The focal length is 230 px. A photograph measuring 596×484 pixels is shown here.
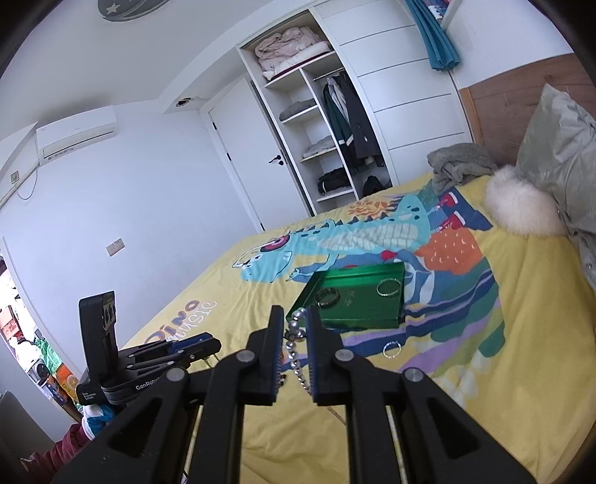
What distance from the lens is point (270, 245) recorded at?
51.94 inches

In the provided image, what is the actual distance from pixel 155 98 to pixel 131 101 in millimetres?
335

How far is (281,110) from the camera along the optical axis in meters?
1.761

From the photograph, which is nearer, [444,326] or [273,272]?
[444,326]

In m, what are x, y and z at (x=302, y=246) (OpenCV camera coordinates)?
(0.036, -0.020, 1.089)

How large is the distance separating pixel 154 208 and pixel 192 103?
4.707 feet

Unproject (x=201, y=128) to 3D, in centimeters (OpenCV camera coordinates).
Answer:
(-120.2, -157.3, 245.3)

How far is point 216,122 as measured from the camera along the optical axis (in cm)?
244.0

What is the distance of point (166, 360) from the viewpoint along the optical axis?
181mm

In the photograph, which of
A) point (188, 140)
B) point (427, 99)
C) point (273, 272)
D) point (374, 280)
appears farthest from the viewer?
point (188, 140)

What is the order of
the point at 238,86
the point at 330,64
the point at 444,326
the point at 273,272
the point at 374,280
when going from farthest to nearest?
the point at 238,86 > the point at 330,64 > the point at 273,272 > the point at 374,280 > the point at 444,326

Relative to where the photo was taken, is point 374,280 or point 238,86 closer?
point 374,280

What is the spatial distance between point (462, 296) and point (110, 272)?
6.961 ft

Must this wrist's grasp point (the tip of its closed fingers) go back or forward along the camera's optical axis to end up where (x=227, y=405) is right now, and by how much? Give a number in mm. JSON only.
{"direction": "back", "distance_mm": 78}

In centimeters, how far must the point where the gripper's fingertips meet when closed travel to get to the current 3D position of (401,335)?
40.2

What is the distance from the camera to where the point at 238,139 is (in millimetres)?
2398

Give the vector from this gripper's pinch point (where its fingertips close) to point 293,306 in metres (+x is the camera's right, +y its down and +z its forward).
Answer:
(-0.006, 0.123, 0.518)

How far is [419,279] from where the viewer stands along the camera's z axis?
0.517 metres

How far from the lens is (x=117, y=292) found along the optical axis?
1.428 metres

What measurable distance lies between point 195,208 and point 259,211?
875mm

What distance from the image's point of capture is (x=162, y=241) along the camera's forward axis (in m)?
1.893

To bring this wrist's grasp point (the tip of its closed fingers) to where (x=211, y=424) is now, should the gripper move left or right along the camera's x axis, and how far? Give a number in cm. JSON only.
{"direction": "left", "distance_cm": 2.3}

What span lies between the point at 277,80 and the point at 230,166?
55.66 inches

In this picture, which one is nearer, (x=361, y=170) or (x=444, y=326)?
(x=444, y=326)

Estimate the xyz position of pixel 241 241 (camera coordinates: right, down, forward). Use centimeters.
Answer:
(-41.4, -7.3, 173.9)

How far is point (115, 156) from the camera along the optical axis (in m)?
1.501

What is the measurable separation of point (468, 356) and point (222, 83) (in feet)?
9.677
